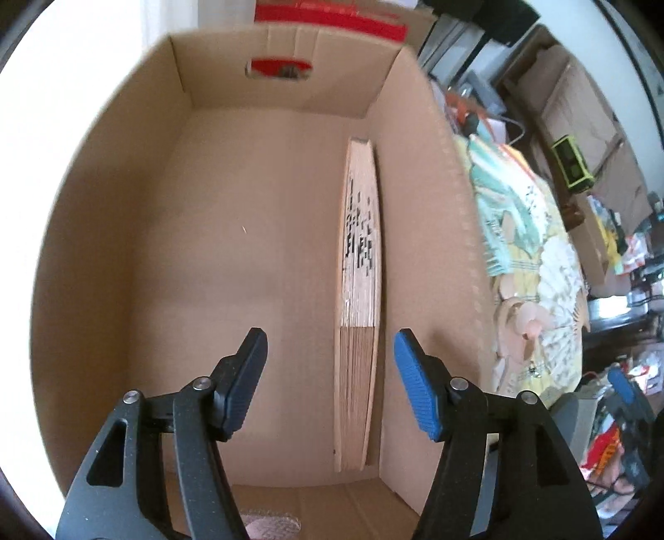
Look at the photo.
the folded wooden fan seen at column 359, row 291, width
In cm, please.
Something like 3.3cm.
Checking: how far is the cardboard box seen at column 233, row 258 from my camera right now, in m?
0.193m.
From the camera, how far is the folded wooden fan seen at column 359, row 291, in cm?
Maybe 19.1cm.
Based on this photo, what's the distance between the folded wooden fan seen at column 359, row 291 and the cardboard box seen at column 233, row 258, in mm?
About 103mm.
